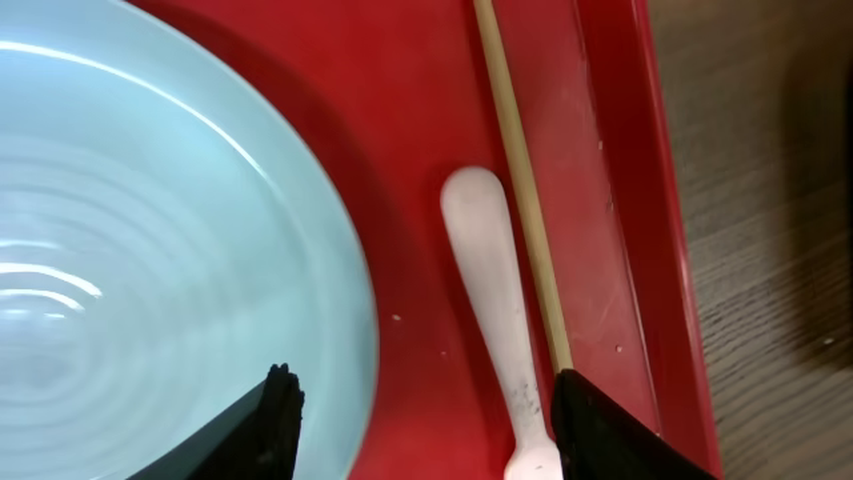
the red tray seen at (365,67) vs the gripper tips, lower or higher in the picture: higher
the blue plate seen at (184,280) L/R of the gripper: left
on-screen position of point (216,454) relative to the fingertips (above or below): below
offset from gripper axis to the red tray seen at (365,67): left by 18 millimetres, up by 62 millimetres
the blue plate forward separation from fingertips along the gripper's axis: 37 millimetres
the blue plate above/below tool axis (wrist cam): up by 7 millimetres
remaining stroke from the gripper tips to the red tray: 70 millimetres
